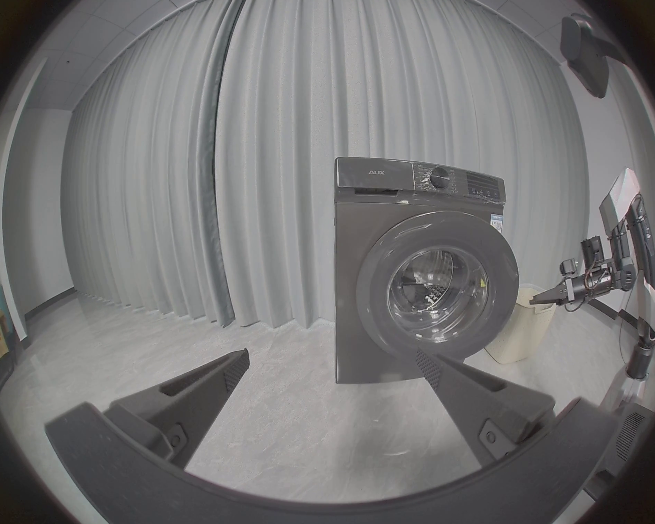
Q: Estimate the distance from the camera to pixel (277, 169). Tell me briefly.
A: Pixel (277, 169) appears at a camera distance of 0.86 m.
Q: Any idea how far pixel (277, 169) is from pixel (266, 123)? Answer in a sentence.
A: The segment joining pixel (277, 169) and pixel (266, 123) has a length of 0.26 m.
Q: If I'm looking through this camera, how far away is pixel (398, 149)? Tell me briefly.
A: Judging by eye, pixel (398, 149) is 0.83 m from the camera.
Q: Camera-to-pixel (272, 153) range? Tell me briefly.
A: The distance between the lens and pixel (272, 153) is 0.83 m.
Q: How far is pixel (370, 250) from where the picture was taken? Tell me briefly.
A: The range from the camera to pixel (370, 250) is 0.48 m.
